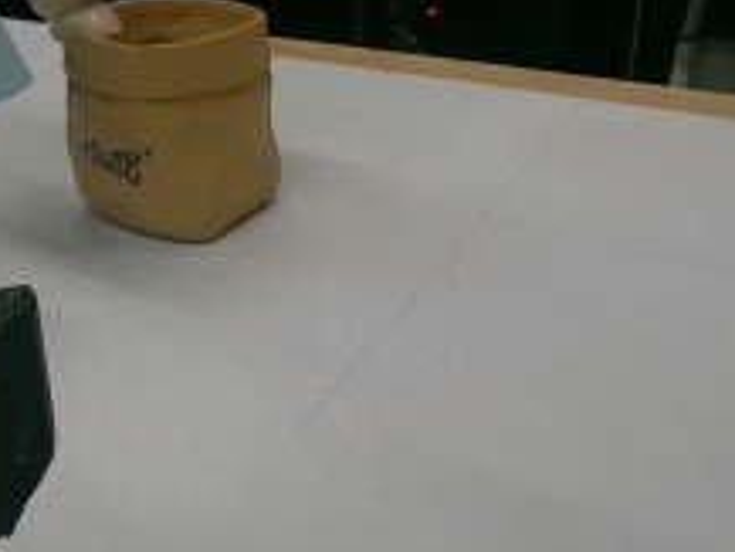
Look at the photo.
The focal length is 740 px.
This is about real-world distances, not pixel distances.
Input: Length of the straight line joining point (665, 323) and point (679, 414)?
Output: Straight line: 4.2cm.
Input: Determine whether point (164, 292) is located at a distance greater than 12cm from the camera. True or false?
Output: True.
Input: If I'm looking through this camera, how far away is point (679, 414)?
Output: 19.9cm.
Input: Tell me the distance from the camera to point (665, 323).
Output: Its depth is about 23.4cm.
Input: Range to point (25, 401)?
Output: The camera is 8.0cm from point (25, 401).
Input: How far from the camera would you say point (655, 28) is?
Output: Roughly 152.0cm from the viewpoint.
